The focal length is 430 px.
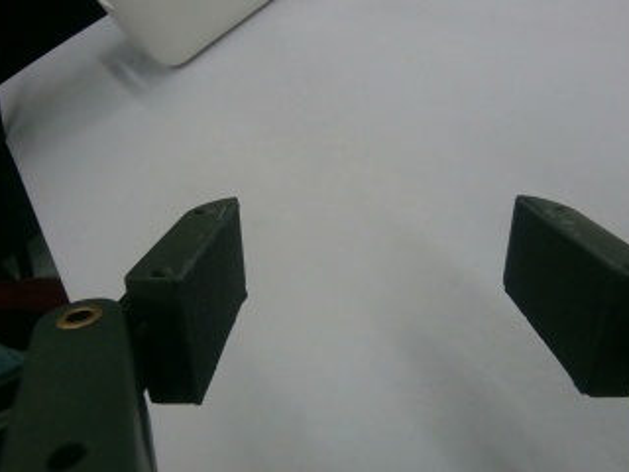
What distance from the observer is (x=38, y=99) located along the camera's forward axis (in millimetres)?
440

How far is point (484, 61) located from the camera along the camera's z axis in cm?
23.9

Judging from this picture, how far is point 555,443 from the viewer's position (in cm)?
12.5

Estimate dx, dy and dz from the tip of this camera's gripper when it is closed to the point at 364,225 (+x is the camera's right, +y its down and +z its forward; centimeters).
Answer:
(0.7, -1.2, 9.1)

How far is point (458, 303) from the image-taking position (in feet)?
0.533

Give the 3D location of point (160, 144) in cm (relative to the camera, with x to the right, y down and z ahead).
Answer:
(-10.9, -6.5, 31.2)

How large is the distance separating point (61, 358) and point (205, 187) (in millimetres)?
208

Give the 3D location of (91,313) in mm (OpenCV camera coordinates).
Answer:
(-37, 13, 74)

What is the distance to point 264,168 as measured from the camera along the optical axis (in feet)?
0.835

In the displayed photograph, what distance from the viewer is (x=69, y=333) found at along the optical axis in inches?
2.70

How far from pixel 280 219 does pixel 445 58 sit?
142mm

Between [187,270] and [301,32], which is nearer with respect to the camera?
[187,270]

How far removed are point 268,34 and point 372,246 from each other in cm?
24.3

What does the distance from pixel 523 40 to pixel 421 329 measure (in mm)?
185

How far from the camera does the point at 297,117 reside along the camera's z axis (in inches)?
10.71

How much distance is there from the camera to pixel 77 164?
33.9 centimetres

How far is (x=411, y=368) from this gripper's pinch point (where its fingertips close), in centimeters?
6.4

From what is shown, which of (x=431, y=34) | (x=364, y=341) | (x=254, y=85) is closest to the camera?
(x=364, y=341)

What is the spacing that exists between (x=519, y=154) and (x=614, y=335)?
14.1cm

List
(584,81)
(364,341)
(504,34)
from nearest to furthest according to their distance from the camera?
(364,341) < (584,81) < (504,34)

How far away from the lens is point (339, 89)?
27.3 cm

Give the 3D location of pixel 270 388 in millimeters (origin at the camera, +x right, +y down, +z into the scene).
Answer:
(-17, 61, 172)

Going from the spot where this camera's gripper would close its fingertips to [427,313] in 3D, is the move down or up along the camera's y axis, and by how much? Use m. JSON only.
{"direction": "down", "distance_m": 0.024}

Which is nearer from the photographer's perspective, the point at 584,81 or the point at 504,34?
the point at 584,81

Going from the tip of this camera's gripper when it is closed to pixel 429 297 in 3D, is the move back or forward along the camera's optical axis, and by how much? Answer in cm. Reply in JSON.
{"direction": "forward", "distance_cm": 5.7}

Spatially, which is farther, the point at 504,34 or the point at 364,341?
the point at 504,34

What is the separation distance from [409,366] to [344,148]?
0.129 m
